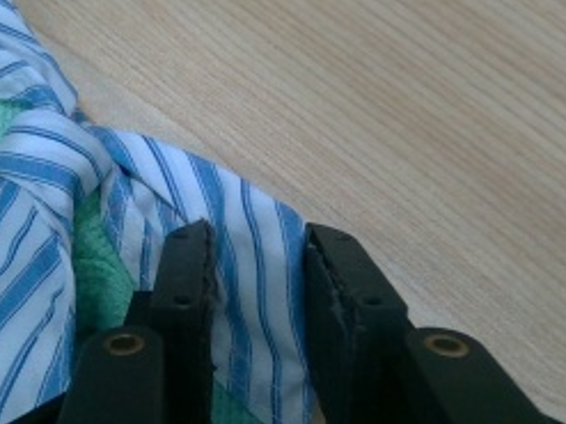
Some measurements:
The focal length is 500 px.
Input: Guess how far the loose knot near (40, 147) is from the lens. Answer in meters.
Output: 0.082 meters
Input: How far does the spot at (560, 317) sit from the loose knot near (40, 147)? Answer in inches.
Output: 4.4 inches
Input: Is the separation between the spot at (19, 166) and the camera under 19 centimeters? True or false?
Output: True
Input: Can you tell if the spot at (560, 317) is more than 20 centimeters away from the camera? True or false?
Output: False
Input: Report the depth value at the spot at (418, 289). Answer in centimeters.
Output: 11.4 centimeters
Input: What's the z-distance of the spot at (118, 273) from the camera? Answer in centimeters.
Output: 9.2 centimeters
